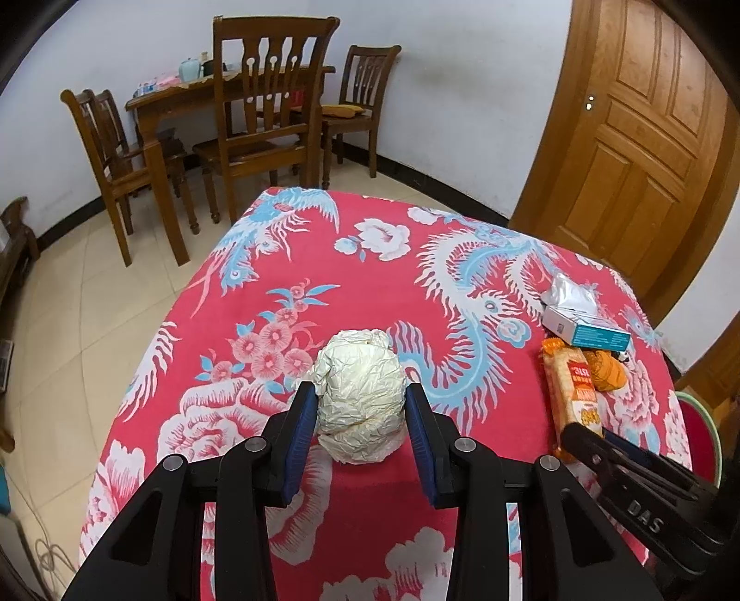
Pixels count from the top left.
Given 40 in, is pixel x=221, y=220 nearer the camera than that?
no
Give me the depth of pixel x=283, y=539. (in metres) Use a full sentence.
In camera coordinates, pixel x=283, y=539 has a depth of 0.111 m.
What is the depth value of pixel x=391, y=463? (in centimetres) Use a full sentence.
Pixel x=391, y=463 sits 14.7 cm from the camera.
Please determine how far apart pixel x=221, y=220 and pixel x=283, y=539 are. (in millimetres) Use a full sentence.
The vector from pixel x=221, y=220 to pixel x=283, y=539 has a length of 1512 mm.
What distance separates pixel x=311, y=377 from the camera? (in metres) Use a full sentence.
Relative to the camera, pixel x=311, y=377 sits at a depth of 0.115 m.
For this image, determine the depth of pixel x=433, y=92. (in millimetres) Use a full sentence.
The camera sees pixel x=433, y=92 at a depth of 1206 mm.
